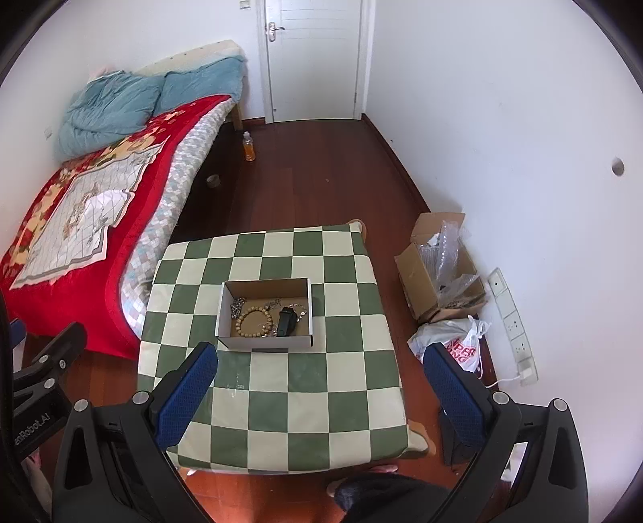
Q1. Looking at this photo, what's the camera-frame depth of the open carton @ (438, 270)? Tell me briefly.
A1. Roughly 37.4 inches.

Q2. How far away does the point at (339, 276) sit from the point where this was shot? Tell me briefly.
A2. 22.2 inches, roughly.

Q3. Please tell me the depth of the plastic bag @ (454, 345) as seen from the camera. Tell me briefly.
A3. 27.3 inches.

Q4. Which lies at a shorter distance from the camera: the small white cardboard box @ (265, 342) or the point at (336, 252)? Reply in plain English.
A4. The small white cardboard box @ (265, 342), by the look of it.

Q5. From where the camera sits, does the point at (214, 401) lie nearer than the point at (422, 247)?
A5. Yes.

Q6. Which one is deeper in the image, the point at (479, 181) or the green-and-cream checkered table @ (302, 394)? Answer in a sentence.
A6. I'd go with the point at (479, 181).

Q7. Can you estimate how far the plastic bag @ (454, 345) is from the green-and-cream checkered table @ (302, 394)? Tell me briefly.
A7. Approximately 21.3 inches.

